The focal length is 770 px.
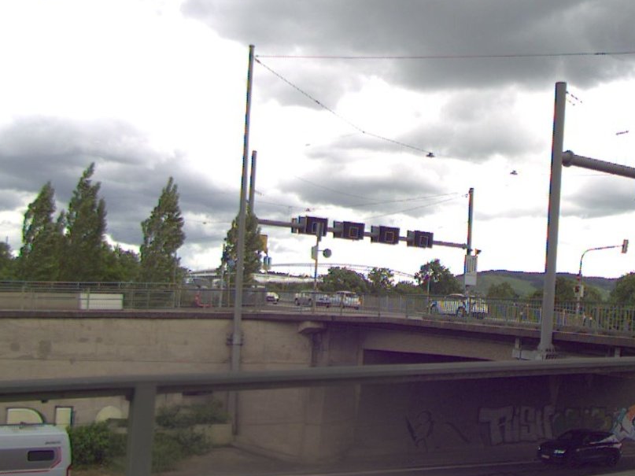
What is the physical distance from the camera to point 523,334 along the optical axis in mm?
27501

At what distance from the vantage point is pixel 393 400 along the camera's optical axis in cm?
3890

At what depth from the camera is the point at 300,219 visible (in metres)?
56.6

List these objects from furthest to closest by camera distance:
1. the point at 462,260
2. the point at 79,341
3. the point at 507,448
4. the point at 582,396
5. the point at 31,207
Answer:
the point at 462,260
the point at 582,396
the point at 31,207
the point at 507,448
the point at 79,341

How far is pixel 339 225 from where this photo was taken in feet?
190

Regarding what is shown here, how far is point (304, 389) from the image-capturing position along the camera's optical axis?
37.0 m

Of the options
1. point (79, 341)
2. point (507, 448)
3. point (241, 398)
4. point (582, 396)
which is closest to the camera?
point (79, 341)

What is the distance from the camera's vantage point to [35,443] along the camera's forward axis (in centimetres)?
2556

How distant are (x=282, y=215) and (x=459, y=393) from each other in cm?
2053

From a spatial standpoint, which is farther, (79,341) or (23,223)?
(23,223)

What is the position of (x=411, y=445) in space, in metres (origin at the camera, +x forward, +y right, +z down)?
(39.22, 4.87, 10.31)

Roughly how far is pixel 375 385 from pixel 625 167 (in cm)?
1712

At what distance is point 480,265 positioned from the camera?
62.8 m

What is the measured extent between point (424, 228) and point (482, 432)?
73.3 feet

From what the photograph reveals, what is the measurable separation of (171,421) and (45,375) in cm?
562

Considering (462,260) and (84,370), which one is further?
(462,260)

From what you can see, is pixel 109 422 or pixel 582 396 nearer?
pixel 109 422

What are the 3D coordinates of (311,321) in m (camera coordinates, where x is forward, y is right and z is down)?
(36.33, -0.27, 3.77)

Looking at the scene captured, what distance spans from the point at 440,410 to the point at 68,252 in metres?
24.2

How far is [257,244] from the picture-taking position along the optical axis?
180 feet

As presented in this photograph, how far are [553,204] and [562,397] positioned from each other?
914 inches

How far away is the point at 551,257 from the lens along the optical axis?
2461cm

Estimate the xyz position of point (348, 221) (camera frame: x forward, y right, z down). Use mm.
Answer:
(57990, 2380, -1171)
